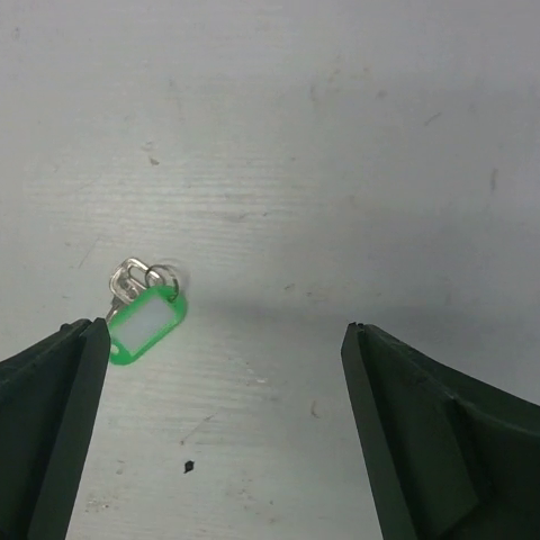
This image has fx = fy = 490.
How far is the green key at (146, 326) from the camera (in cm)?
24.0
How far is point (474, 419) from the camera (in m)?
0.07
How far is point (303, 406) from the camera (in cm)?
23.2
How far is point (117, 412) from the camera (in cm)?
24.2
